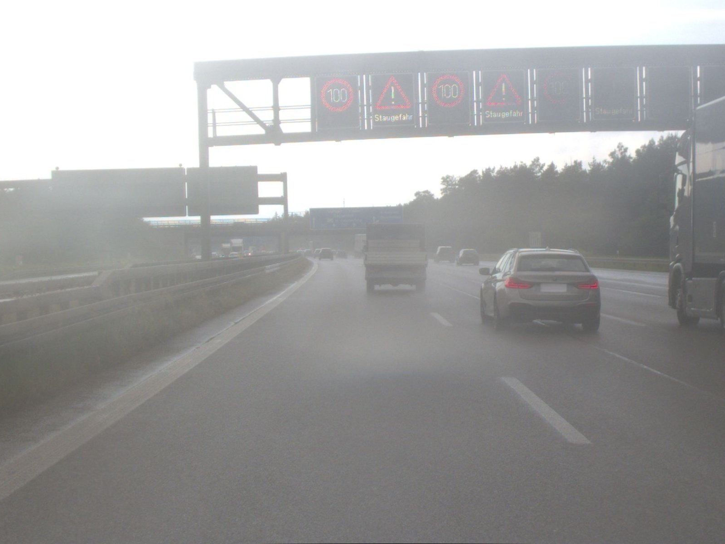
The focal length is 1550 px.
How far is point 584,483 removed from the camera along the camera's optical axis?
983 centimetres

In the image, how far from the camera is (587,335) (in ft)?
83.4

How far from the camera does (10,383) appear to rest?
46.2 feet

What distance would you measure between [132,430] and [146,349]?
9.11 metres

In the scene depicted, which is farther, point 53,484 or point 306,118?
point 306,118

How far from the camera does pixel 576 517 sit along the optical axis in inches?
347

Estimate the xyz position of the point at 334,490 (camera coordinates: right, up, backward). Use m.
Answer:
(-0.17, -1.34, -9.63)

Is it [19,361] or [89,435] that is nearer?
[89,435]

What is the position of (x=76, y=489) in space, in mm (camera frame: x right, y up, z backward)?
(-1794, -1357, -9773)

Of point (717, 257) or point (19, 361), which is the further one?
point (717, 257)

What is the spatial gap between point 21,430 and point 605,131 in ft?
140

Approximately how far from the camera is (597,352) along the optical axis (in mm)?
25385

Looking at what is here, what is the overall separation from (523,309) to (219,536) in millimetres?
17903

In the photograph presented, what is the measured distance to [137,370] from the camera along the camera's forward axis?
18882mm

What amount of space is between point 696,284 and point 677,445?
13193 mm

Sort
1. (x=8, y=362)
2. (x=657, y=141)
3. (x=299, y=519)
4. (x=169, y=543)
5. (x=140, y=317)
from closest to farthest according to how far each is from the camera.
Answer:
(x=169, y=543) < (x=299, y=519) < (x=8, y=362) < (x=140, y=317) < (x=657, y=141)

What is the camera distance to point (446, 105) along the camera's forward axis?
53.2 metres

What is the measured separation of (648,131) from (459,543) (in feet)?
155

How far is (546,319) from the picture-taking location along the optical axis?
83.7 feet

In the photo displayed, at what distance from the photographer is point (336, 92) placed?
174ft

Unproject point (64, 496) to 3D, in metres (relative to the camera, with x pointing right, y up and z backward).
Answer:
(-1.84, -1.38, -9.60)

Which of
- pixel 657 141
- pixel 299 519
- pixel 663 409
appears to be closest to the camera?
pixel 299 519

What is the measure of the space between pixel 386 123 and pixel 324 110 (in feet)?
7.07
